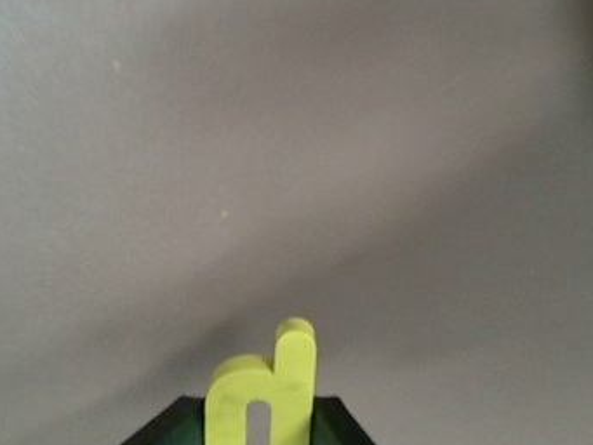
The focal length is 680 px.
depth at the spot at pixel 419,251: 7.3 in.
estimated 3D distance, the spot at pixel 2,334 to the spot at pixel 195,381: 2.1 in.
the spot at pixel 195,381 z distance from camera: 7.7 in.
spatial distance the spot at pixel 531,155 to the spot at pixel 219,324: 3.8 in.
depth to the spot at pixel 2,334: 7.3 in.
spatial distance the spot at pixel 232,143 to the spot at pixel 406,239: 2.1 in.
